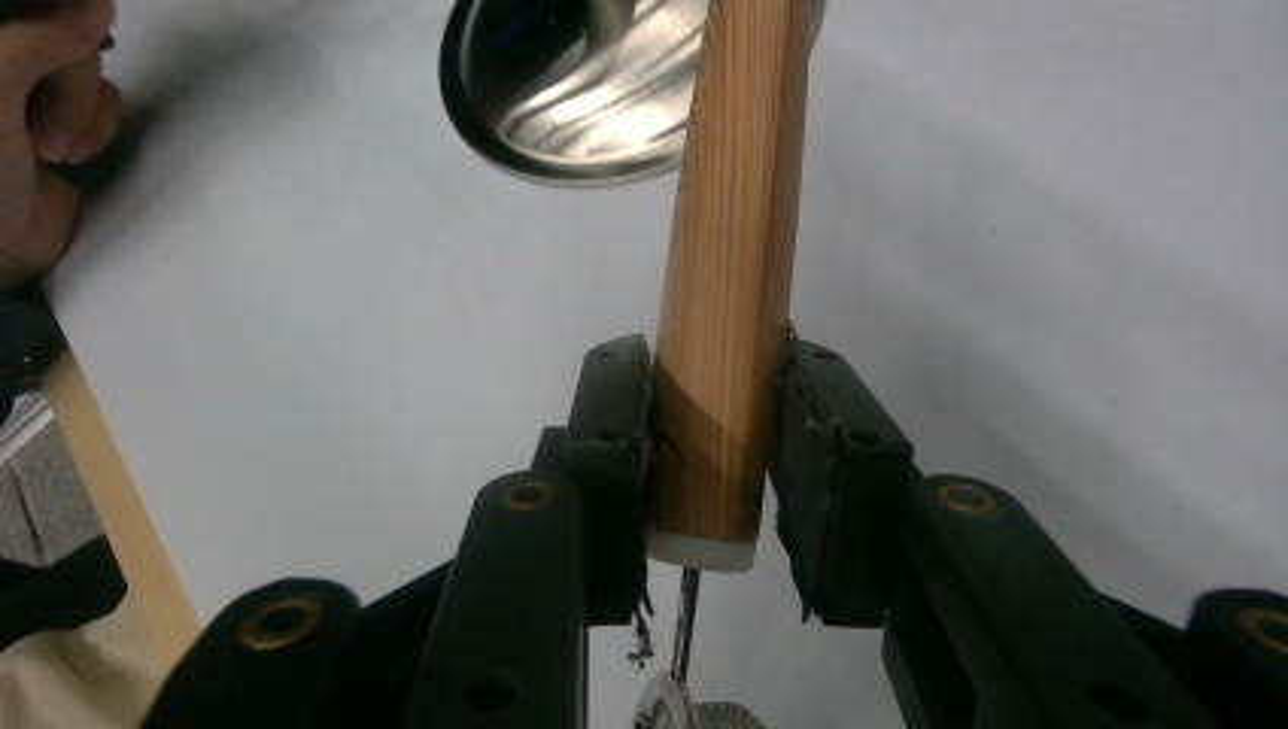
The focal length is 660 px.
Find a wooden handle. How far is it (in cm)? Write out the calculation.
Position in the image: (721, 332)
Edge pixels: (666, 273), (787, 288)
Size in pixels = sqrt((787 - 666)^2 + (288 - 273)^2) = 122 px
Physical size ≈ 1.8 cm
Distance from the camera = focal length * physical size / size in pixels = 660 * 1.8 / 122 = 9.7 cm
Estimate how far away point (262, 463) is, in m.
0.227
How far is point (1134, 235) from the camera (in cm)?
17.4
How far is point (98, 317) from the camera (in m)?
0.271
